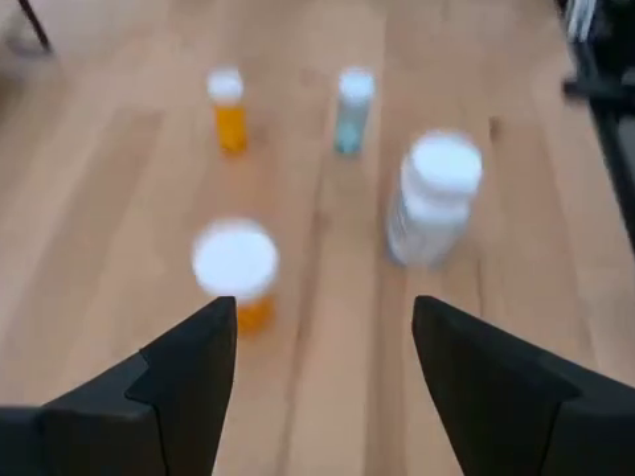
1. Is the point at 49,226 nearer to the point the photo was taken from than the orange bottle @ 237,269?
no
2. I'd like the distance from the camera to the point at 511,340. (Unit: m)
0.080 m
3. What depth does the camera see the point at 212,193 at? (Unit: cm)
32.6 cm
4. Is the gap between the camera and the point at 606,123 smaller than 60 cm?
yes
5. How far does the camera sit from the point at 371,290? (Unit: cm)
29.2 cm
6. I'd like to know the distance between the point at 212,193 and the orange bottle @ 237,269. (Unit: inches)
4.9 in
